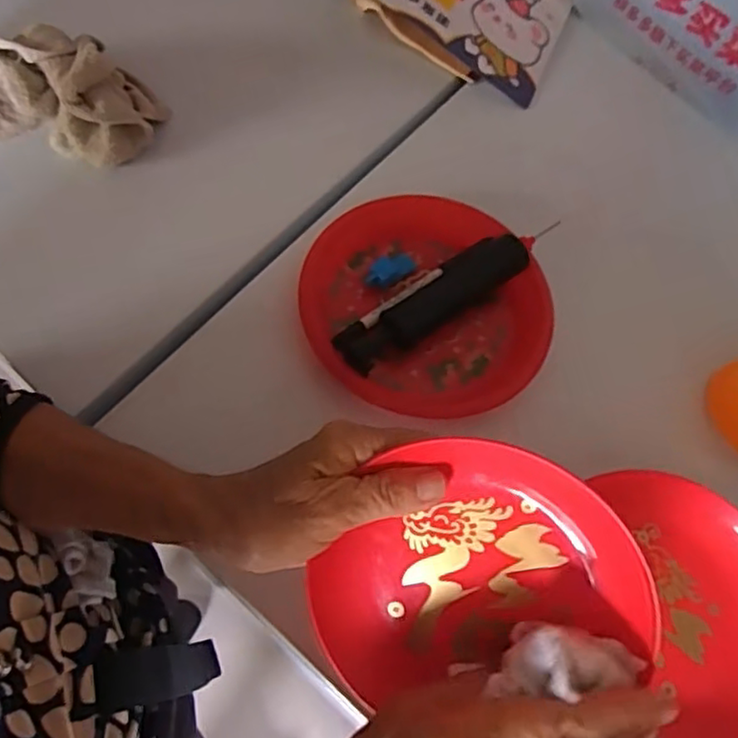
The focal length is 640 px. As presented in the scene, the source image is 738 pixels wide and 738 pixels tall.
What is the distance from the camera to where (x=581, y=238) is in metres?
0.604

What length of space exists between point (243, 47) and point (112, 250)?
0.249 m

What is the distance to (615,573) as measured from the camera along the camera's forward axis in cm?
28.5

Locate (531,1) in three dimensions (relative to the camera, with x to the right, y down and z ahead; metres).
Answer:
(0.144, -0.331, 0.571)

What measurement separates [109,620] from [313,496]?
0.639ft

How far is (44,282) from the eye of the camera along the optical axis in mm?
418

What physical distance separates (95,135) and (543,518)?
39.1cm

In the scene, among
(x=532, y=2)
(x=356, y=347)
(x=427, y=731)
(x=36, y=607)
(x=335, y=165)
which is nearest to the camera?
(x=427, y=731)

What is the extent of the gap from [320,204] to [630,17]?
0.322 m

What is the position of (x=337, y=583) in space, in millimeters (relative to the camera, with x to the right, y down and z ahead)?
(-18, 106, 325)

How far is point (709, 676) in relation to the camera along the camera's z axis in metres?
0.367

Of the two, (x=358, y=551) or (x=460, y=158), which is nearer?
(x=358, y=551)

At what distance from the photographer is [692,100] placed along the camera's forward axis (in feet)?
1.824

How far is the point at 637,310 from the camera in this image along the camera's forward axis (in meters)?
0.621

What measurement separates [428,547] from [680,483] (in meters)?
0.154

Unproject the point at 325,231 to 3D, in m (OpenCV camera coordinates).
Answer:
(-0.032, -0.098, 0.443)

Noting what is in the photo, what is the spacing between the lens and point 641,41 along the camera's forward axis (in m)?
0.562

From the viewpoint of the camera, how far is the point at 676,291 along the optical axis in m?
0.604

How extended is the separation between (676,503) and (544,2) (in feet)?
1.490

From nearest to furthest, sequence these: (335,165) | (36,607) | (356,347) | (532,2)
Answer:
1. (36,607)
2. (356,347)
3. (335,165)
4. (532,2)

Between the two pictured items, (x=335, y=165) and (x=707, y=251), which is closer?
(x=335, y=165)

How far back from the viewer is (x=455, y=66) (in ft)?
1.764
